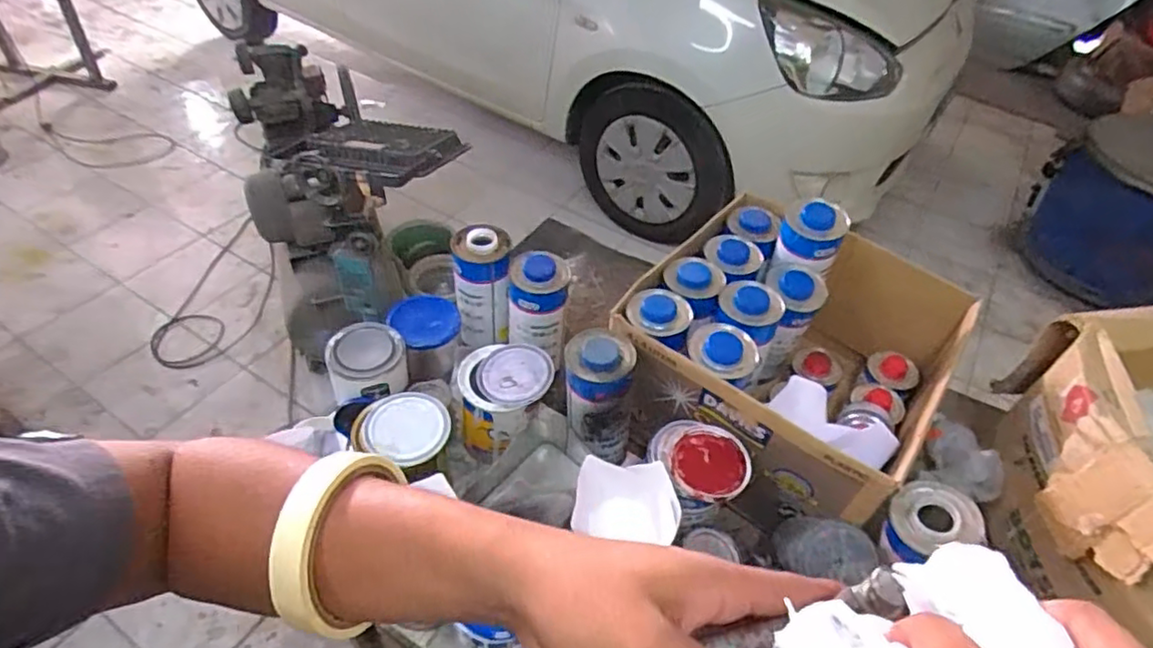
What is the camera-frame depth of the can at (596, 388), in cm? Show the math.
Edge pixels: (604, 329), (591, 453)
Physical span across the view ≈ 16.1 cm
Apparent span = √((604 − 591)² + (453 − 329)²) = 125 px
Focal length ≈ 630 px
Depth = focal length × physical span / apparent span = 630 × 16.1 / 125 = 81.1 cm
